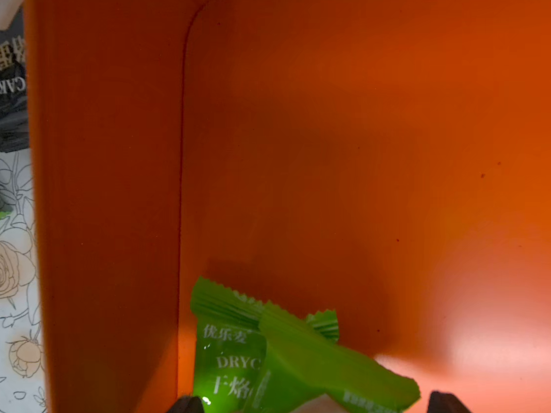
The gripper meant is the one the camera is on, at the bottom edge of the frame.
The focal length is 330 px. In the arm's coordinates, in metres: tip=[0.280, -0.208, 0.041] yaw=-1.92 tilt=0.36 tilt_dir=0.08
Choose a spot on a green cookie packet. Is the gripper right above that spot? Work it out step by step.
Green cookie packet: pixel (325, 406)
Going straight down, the gripper lands at: (311, 409)
Error right in the picture ≈ 0.005 m
Error up in the picture ≈ 0.003 m
Picture right, in the arm's axes = (cos(yaw), sin(yaw)) = (cos(-1.92), sin(-1.92)) = (-0.342, -0.940)
Picture up, in the arm's axes = (-sin(yaw), cos(yaw)) = (0.940, -0.342)
Move = error right * picture right + error up * picture up = 0.005 * (-0.342, -0.940) + 0.003 * (0.940, -0.342) = (0.001, -0.006) m
New position = tip + move = (0.280, -0.208) + (0.001, -0.006) = (0.281, -0.214) m
Length of the move = sqrt(0.001^2 + (-0.006)^2) = 0.006 m
Lined up (within 0.02 m)? 0.006 < 0.02, so yes
